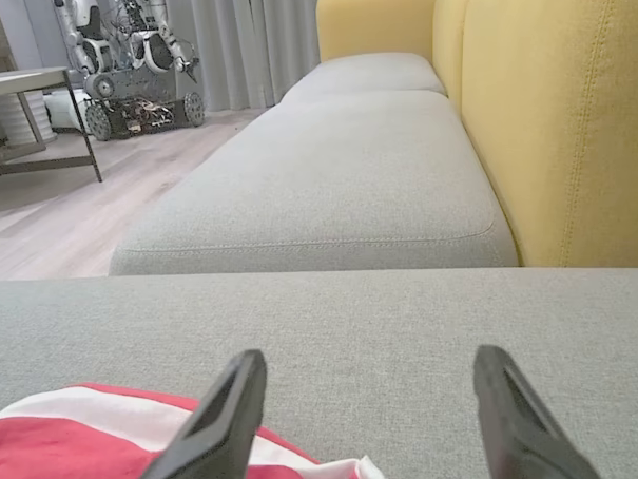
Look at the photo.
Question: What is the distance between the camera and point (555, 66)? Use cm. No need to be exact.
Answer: 59 cm

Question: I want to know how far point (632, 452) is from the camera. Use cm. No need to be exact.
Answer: 25 cm

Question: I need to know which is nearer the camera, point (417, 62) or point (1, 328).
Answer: point (1, 328)

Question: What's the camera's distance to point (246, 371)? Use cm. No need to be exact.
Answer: 10 cm

